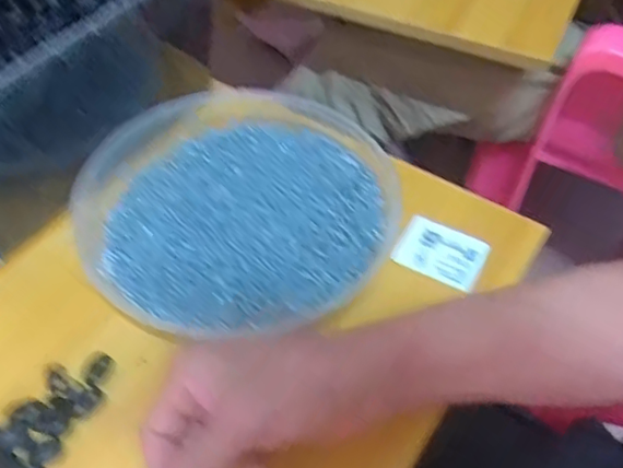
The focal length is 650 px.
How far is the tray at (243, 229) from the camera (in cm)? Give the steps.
Edge pixels: (68, 208), (400, 208)
Real size ≈ 24.5 cm
Size in pixels = 400 - 68 = 332 px
Distance from the camera = focal length * real size / size in pixels = 650 * 24.5 / 332 = 48.0 cm
